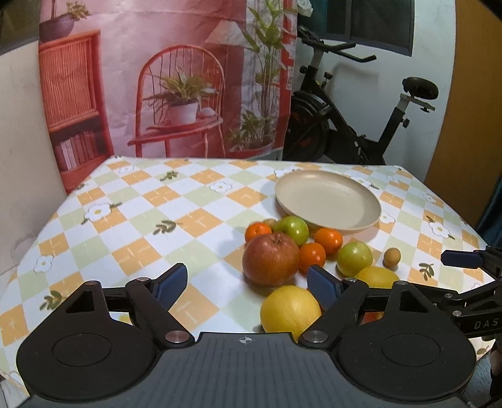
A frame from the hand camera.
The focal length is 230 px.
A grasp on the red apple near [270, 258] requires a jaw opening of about 6.3 centimeters.
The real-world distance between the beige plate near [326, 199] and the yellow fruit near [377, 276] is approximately 23.1 centimeters.
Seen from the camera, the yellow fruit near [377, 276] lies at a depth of 21.1 centimeters.
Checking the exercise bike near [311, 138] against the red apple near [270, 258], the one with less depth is the red apple.
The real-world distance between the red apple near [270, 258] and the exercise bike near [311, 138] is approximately 133.4 centimeters.
